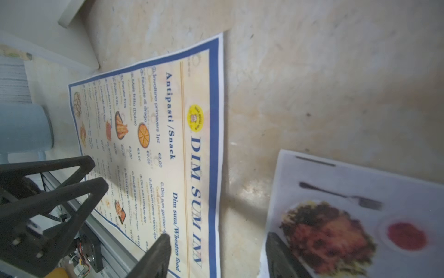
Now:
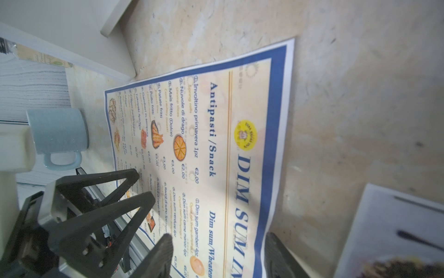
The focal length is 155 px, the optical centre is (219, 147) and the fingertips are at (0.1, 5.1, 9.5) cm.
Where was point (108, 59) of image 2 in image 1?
[67, 50]
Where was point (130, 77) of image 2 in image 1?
[93, 69]
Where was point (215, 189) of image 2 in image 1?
[175, 171]
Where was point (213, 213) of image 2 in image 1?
[175, 193]
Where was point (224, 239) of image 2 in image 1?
[185, 216]
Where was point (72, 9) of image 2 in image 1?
out of view
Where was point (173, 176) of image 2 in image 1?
[139, 164]
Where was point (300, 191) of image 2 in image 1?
[238, 162]
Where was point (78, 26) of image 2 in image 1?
[31, 15]
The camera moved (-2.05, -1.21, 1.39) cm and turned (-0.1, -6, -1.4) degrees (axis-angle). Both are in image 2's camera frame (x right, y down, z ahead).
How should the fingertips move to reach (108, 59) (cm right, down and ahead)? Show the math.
In image 1: (67, 50)
Lens distortion: small
Corrected for the turn = (67, 50) rotated by (0.1, 6, 1.4) degrees = (98, 55)
Parallax in x = 98 - 108 = -10 px
Pixels from centre = 98 - 219 = -121 px
Depth = (focal length * move right - pixels from centre * move ahead) / parallax = (155 * (-2.05) - (-121) * 1.39) / (-10) = (-317.75 - (-168.19)) / (-10) = -149.56 / (-10) = 15.0 cm
Right of the camera ~ -10.7 cm
Down from the camera ~ -8.0 cm
Offset = (right, down, depth) - fingertips = (-10.7, -8.0, 15.0) - (0.1, 5.1, 9.5) = (-10.8, -13.1, 5.5) cm
If I closed now, would that point be between the fingertips? no
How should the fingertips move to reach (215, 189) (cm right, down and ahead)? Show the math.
In image 1: (175, 171)
Lens distortion: small
Corrected for the turn = (175, 171) rotated by (0.1, 6, 1.4) degrees = (192, 169)
Parallax in x = 192 - 215 = -23 px
Pixels from centre = 192 - 219 = -27 px
Depth = (focal length * move right - pixels from centre * move ahead) / parallax = (155 * (-2.05) - (-27) * 1.39) / (-23) = (-317.75 - (-37.53)) / (-23) = -280.22 / (-23) = 12.2 cm
Right of the camera ~ -0.3 cm
Down from the camera ~ 3.1 cm
Offset = (right, down, depth) - fingertips = (-0.3, 3.1, 12.2) - (0.1, 5.1, 9.5) = (-0.4, -2.0, 2.7) cm
If I closed now, would that point be between the fingertips? no
